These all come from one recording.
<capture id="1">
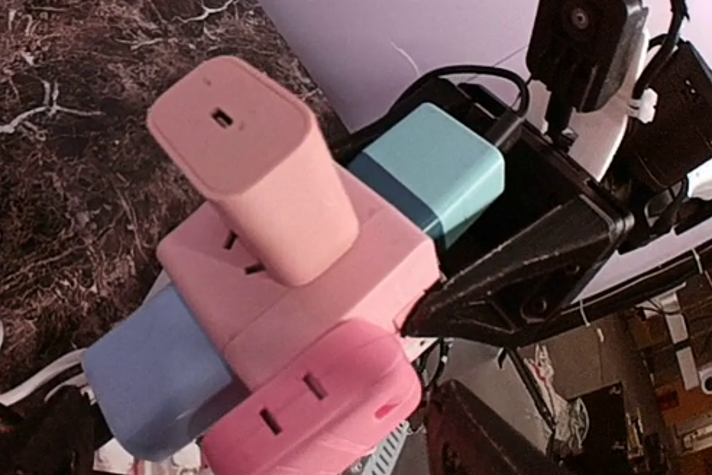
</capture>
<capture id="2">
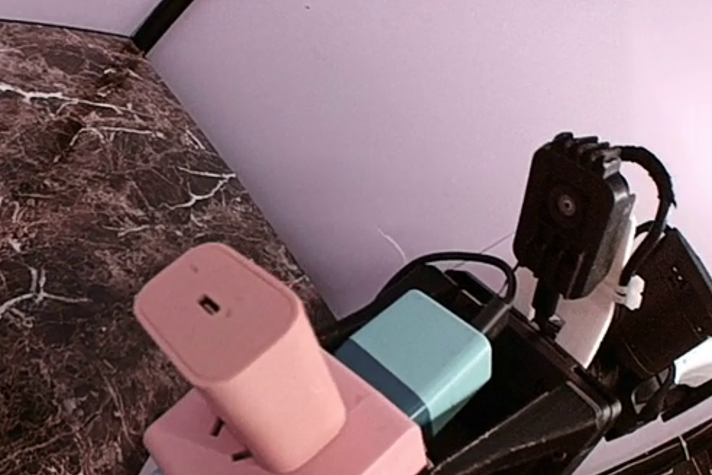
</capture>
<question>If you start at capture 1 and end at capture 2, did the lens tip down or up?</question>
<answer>Up</answer>
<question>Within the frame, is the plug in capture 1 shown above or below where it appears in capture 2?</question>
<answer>Above</answer>
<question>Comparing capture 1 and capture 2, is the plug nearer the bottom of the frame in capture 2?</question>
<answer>Yes</answer>
